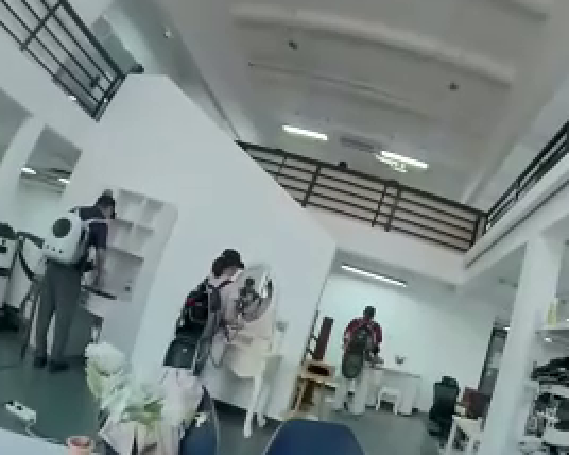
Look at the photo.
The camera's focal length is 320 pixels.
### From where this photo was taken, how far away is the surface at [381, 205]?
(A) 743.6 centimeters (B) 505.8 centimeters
B

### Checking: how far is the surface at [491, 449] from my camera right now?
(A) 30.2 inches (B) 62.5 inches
B

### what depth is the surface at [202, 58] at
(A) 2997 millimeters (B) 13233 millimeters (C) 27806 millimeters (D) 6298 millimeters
D

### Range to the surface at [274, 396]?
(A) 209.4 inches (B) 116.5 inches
B

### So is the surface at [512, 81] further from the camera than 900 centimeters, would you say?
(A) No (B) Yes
A

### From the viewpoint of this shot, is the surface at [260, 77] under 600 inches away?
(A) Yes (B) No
A

